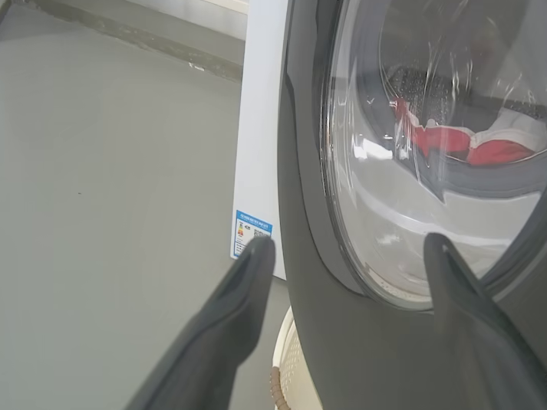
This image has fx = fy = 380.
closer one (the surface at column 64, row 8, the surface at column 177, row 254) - The surface at column 177, row 254.
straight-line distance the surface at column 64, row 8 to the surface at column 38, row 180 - 0.743 m.
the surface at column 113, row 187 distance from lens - 0.885 m.
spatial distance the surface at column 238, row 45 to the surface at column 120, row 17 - 0.364 m.
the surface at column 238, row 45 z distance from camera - 1.195 m.
